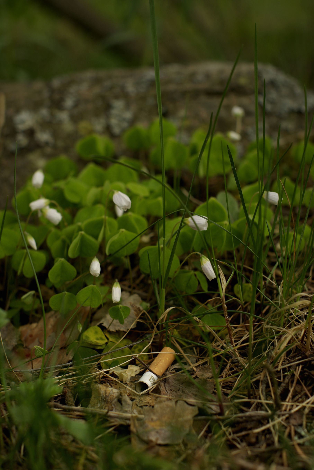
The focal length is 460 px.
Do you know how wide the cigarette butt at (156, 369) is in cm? 0.8
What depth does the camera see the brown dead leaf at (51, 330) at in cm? 27.7
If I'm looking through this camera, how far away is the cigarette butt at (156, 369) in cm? 23.6
